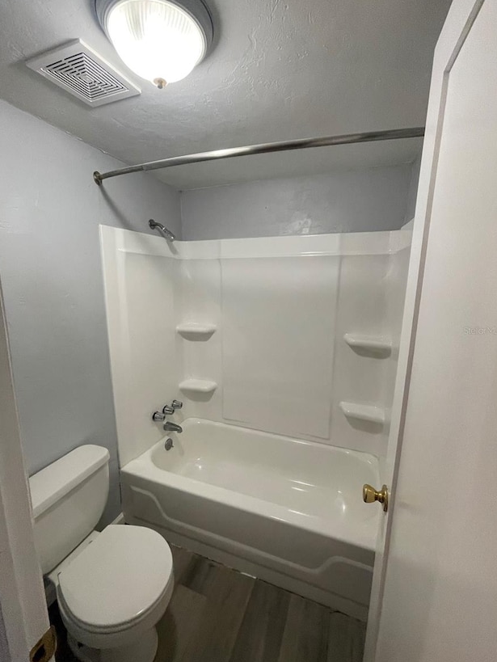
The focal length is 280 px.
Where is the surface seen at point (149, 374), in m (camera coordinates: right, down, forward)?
(-0.66, 0.29, 1.86)

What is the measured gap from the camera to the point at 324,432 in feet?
6.41

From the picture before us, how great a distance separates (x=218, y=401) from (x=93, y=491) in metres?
1.05

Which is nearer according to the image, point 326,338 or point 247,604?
point 247,604

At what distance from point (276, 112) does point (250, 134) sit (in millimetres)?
205

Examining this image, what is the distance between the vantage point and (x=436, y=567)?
42cm

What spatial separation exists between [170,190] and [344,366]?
177 cm

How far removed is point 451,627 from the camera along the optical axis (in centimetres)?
36

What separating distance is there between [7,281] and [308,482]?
81.5 inches

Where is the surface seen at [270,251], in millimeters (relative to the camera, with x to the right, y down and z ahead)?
(150, -546, 1914)

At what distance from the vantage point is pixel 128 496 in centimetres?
171

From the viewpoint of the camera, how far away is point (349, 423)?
1881mm

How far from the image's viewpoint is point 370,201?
1.76 m

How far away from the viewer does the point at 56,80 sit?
93 cm

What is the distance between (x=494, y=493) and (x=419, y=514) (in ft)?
0.97

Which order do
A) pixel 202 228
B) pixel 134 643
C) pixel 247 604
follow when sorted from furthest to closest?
pixel 202 228, pixel 247 604, pixel 134 643

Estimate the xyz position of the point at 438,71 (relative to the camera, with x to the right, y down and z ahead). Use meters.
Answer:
(0.38, -0.52, 0.56)

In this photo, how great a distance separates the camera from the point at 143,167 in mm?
1270

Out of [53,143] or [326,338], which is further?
[326,338]

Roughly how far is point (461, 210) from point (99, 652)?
1.83 m

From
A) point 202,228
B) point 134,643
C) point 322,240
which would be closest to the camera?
point 134,643

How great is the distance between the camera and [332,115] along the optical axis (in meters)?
1.17

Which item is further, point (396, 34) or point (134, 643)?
point (134, 643)
